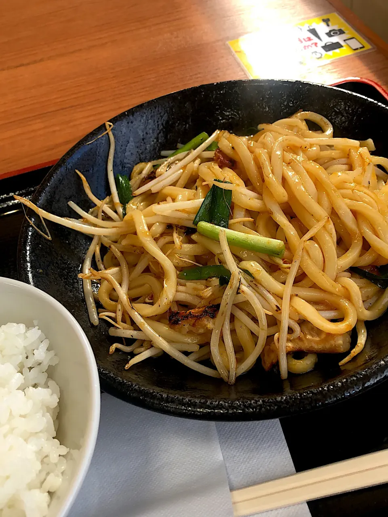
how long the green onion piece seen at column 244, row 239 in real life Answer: 0.048 m
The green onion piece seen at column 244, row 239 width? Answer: 0.008 m
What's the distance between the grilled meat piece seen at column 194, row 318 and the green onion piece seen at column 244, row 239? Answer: 0.050 m
